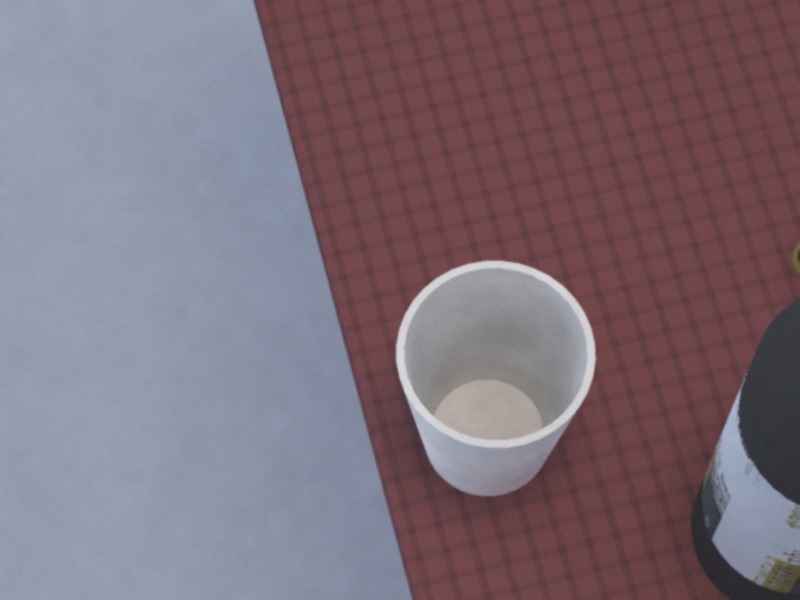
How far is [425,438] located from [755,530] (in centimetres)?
14.1

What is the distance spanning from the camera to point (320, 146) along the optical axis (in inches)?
41.16

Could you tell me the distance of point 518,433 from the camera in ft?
3.25

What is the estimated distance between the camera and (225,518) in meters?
1.81

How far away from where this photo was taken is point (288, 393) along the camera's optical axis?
184.6 cm

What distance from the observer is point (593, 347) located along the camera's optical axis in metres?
0.90

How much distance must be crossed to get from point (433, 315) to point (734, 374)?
0.16 meters

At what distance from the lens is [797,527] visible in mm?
849

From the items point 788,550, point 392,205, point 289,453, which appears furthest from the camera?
point 289,453

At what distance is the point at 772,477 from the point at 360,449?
102.0 centimetres

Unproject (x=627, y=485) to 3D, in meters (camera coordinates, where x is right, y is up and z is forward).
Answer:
(0.097, -0.079, 0.987)

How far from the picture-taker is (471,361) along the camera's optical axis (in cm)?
98.3

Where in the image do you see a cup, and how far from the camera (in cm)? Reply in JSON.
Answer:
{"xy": [493, 372], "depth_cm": 99.4}

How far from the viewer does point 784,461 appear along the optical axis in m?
0.80

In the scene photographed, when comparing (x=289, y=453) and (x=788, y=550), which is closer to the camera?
(x=788, y=550)

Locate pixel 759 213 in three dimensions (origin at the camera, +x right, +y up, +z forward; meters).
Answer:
(0.161, 0.039, 1.033)

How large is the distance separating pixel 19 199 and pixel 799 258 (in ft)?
3.35

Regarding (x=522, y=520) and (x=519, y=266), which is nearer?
(x=519, y=266)
